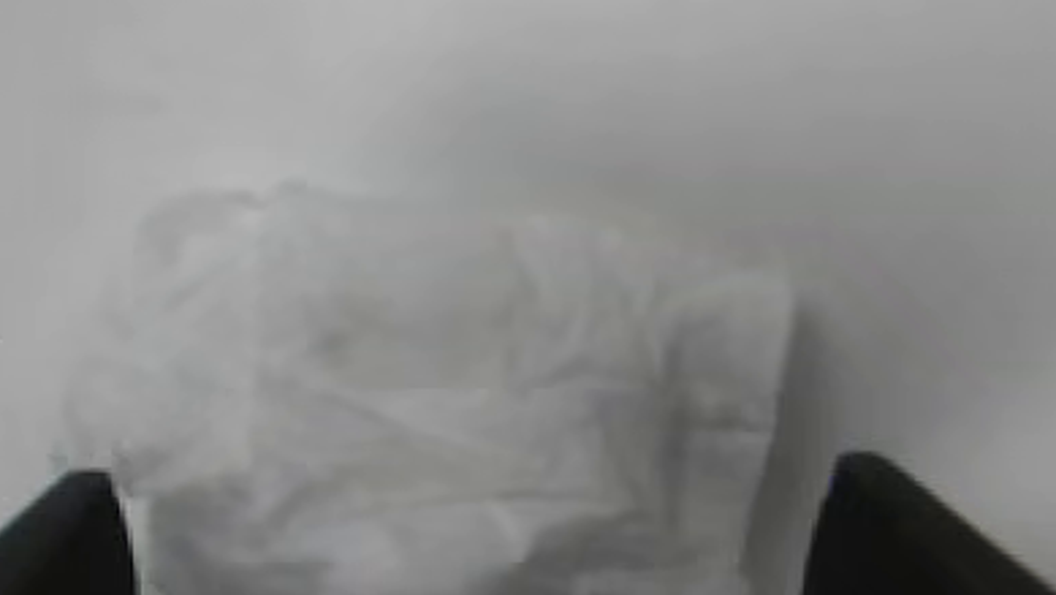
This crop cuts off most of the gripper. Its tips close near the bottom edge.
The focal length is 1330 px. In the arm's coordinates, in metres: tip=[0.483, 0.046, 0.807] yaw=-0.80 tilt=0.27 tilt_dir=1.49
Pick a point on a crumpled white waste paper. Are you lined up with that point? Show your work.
Crumpled white waste paper: at (443, 411)
Spot straight below the gripper: (484, 546)
Gap right in the image: about -0.004 m
Gap up in the image: about 0.011 m
Image right, in the arm's axes = (cos(yaw), sin(yaw)) = (cos(-0.80), sin(-0.80)) = (0.697, -0.717)
Image up, in the arm's axes = (-sin(yaw), cos(yaw)) = (0.717, 0.697)
Move = gap right * image right + gap up * image up = -0.004 * (0.697, -0.717) + 0.011 * (0.717, 0.697) = (0.005, 0.011) m
Target = tip + move = (0.483, 0.046) + (0.005, 0.011) = (0.488, 0.057) m
Distance to move = sqrt(0.005^2 + 0.011^2) = 0.012 m
Lined up (within 0.02 m)? 0.012 < 0.02, so yes
